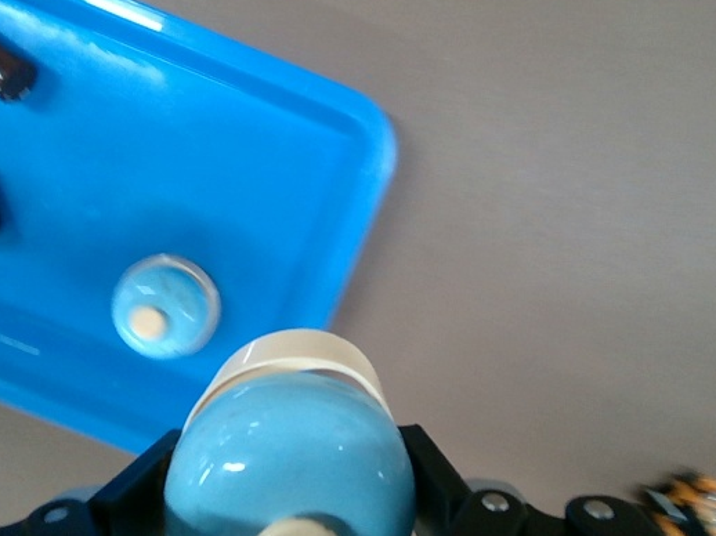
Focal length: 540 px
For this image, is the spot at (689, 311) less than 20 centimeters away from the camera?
No.
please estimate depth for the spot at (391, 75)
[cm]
32.4
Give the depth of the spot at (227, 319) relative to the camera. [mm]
356
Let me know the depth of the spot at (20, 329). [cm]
35.6
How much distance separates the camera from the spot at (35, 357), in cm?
35.4
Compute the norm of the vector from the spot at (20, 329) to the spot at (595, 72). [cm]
41.0
